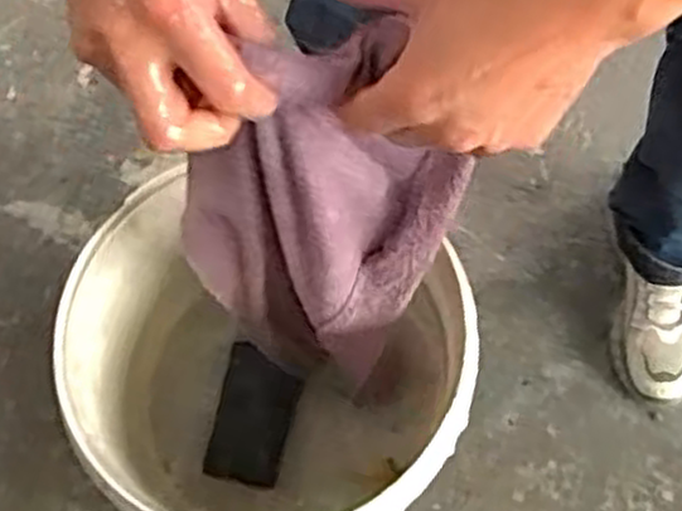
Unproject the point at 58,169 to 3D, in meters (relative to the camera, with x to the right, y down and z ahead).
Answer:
(-0.337, -0.103, 1.097)

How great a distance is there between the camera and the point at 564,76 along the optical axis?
368mm

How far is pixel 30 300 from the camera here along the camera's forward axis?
103.6 centimetres

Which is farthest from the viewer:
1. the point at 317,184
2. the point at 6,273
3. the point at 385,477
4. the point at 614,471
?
the point at 6,273

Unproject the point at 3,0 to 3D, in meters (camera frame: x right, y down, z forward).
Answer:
(-0.435, -0.329, 1.192)

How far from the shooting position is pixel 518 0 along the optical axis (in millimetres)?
355

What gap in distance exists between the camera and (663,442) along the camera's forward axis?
3.145 feet

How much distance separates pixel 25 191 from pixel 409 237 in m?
0.669

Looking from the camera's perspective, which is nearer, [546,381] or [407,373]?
[407,373]

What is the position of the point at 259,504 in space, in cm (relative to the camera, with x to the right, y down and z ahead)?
(-7.4, 22.6, 81.3)

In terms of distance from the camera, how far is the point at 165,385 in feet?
2.780

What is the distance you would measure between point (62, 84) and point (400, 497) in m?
0.740

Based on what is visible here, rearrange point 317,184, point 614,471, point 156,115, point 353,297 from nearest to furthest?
point 156,115 < point 317,184 < point 353,297 < point 614,471

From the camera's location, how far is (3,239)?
1.070m

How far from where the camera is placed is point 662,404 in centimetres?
94.6

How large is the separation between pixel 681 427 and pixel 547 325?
185 millimetres

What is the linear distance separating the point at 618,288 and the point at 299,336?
1.469 feet

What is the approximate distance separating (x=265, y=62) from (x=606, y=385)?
725mm

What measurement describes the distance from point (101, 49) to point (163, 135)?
42 mm

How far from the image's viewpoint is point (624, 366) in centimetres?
97.5

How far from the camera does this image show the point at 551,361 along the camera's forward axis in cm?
101.2

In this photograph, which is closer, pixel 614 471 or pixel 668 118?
pixel 668 118

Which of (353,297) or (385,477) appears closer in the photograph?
(353,297)
